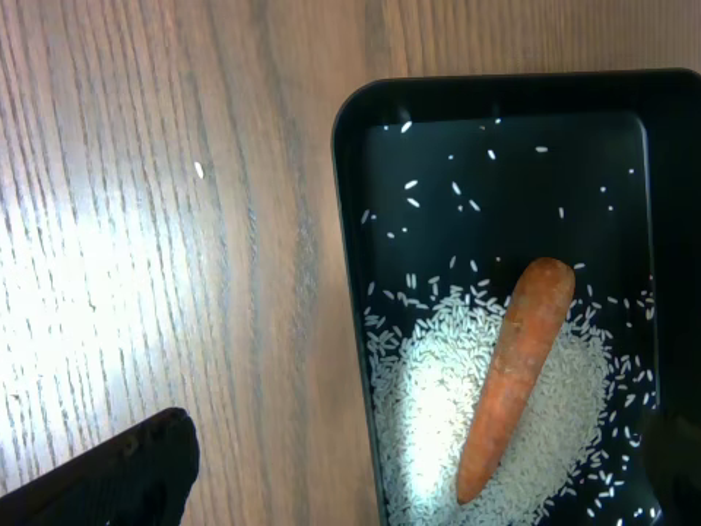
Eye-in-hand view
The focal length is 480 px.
In the left-right direction, the carrot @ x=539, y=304 is displaced from the claw by 2.3 in to the right.
The range from the camera to the carrot is 8.8 in.
